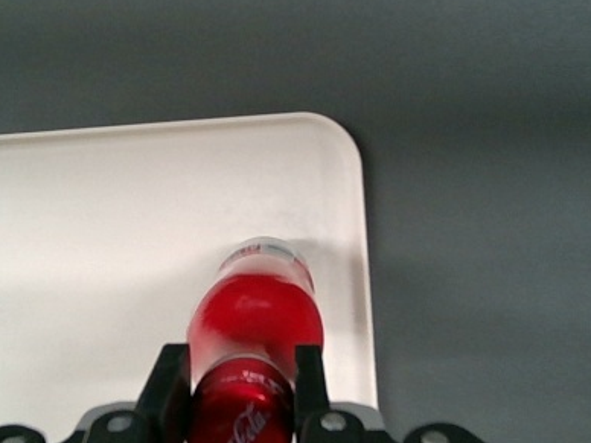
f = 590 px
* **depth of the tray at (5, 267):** 36.2 centimeters
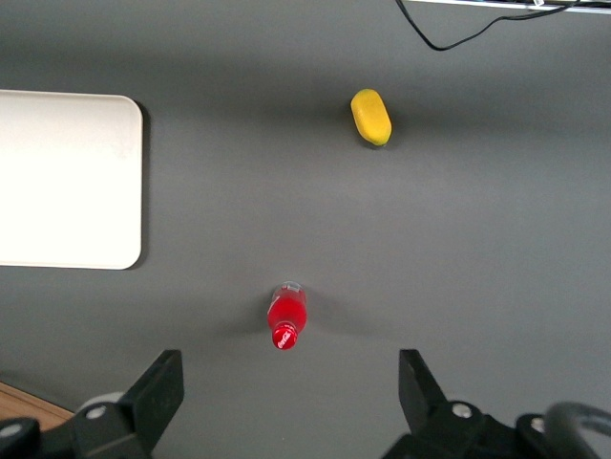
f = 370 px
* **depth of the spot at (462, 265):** 59.9 centimeters
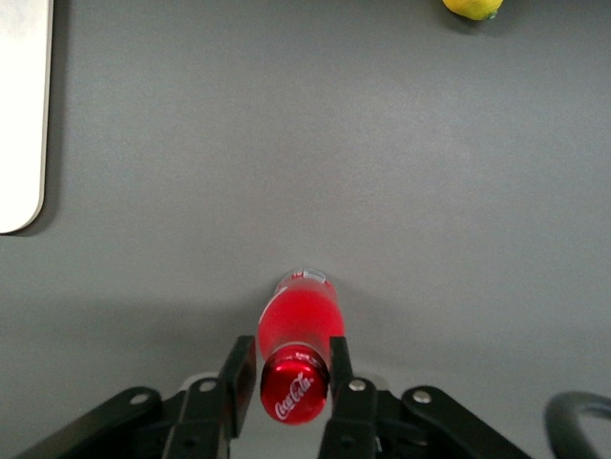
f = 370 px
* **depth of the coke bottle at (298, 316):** 19.3 centimeters
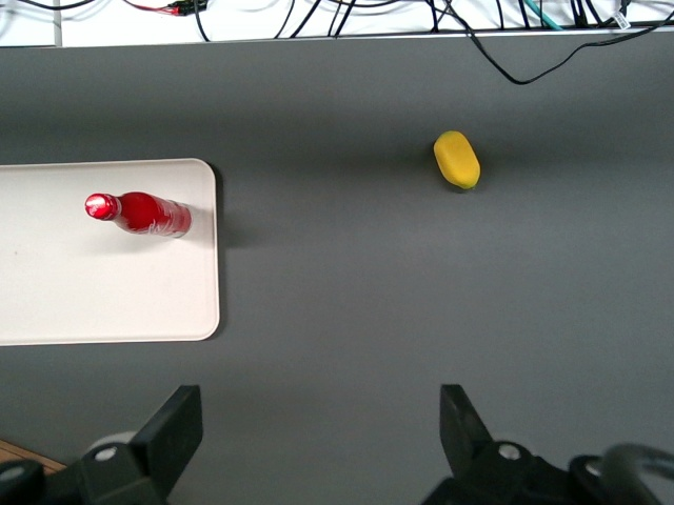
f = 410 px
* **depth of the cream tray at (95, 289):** 60.0 centimeters
